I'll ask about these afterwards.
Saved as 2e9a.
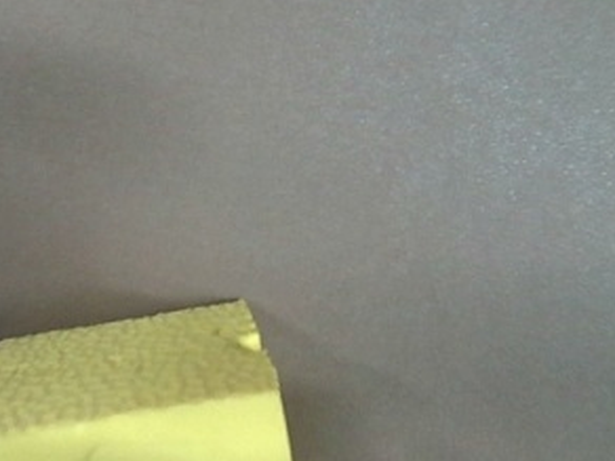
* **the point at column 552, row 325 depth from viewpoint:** 21 cm
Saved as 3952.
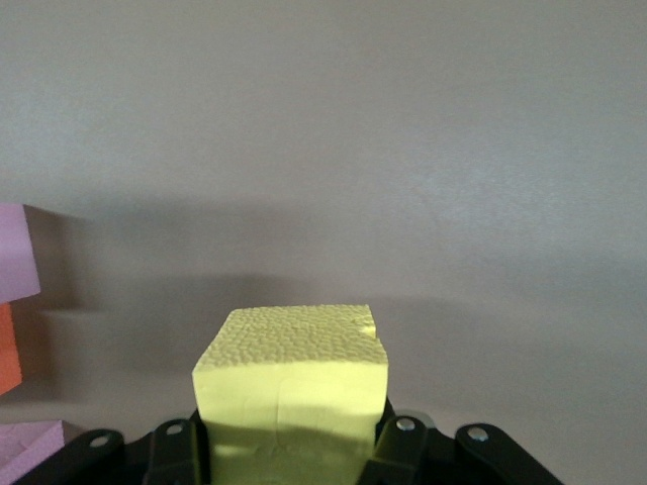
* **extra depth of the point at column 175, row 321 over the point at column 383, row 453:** 17 cm
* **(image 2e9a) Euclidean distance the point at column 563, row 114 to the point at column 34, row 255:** 13 cm
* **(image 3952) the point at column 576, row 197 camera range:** 26 cm
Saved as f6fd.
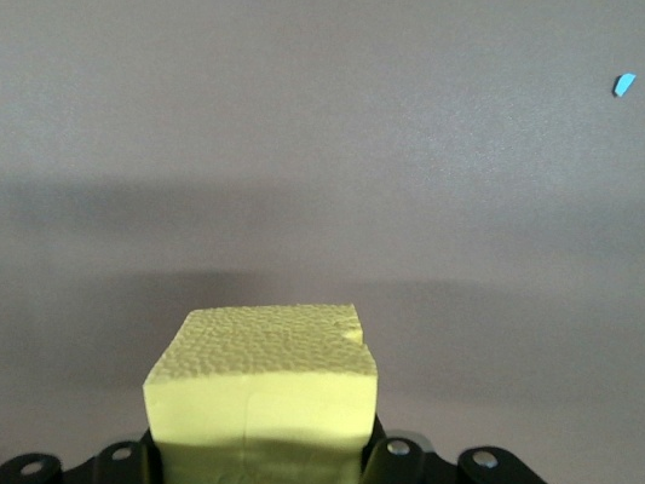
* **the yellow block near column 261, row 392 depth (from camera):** 11 cm
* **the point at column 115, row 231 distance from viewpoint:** 27 cm
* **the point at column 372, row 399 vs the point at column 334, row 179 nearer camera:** The point at column 372, row 399
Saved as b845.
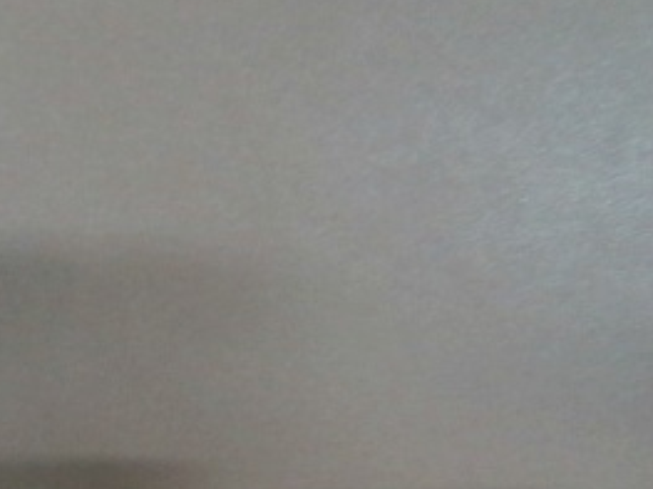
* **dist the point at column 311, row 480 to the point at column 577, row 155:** 11 cm
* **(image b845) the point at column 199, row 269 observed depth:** 25 cm
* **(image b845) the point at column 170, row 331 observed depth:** 25 cm
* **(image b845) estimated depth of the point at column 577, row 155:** 26 cm
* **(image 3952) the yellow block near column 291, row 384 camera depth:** 11 cm
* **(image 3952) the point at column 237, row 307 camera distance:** 27 cm
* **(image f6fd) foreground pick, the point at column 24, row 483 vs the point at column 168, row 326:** The point at column 24, row 483
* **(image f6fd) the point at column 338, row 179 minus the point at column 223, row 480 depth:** 15 cm
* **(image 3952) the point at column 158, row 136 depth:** 26 cm
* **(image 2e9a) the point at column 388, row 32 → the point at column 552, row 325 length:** 8 cm
